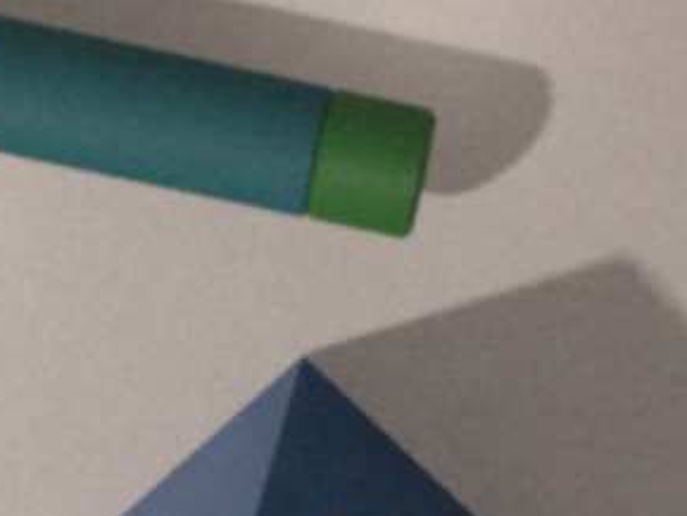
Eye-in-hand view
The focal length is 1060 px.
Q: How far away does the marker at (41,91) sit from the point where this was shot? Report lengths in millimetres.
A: It's roughly 137 millimetres from the lens.
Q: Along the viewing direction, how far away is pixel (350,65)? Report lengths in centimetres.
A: 15.0 centimetres, roughly.
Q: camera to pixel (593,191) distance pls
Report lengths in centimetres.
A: Roughly 15.3 centimetres.
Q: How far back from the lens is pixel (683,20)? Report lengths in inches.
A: Roughly 5.6 inches from the viewpoint.
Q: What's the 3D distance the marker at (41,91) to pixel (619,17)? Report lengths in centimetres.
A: I get 7.8 centimetres.
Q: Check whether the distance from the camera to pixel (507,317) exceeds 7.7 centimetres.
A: Yes.
